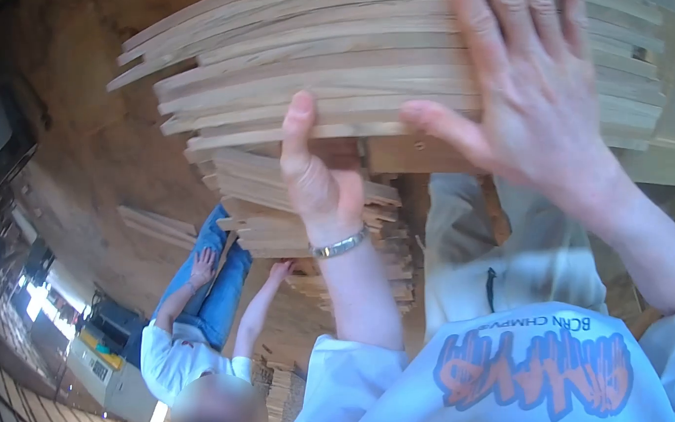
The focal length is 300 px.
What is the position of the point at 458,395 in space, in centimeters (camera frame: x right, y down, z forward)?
(9.2, 15.1, 19.7)

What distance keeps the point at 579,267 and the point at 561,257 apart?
3.5 centimetres

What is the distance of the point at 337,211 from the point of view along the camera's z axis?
259mm

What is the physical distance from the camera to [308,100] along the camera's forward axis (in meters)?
0.206

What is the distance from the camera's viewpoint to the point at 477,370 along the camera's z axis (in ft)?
0.697

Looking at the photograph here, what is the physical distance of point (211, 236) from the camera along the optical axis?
3.798 ft

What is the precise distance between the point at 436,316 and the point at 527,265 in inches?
7.10

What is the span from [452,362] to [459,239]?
35.3 centimetres

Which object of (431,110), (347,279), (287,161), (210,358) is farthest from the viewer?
(210,358)

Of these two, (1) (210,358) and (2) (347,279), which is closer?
(2) (347,279)

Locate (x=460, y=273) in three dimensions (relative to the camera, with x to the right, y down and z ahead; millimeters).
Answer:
(208, 109, 480)

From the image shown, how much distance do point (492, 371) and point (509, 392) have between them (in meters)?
0.031

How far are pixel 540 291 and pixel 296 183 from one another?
38.5 centimetres

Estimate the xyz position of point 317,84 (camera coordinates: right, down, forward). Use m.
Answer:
(-0.016, -0.087, 0.197)

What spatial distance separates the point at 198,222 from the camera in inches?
74.43

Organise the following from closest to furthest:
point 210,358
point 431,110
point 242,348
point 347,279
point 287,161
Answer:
point 431,110 < point 287,161 < point 347,279 < point 210,358 < point 242,348

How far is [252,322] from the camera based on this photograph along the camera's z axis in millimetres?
952

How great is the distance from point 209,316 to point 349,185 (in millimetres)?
1097

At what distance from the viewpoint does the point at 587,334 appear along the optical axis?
190 millimetres

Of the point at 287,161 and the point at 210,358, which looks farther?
the point at 210,358

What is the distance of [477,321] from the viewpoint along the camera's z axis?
28.0 centimetres

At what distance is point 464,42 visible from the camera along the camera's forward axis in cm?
14.8
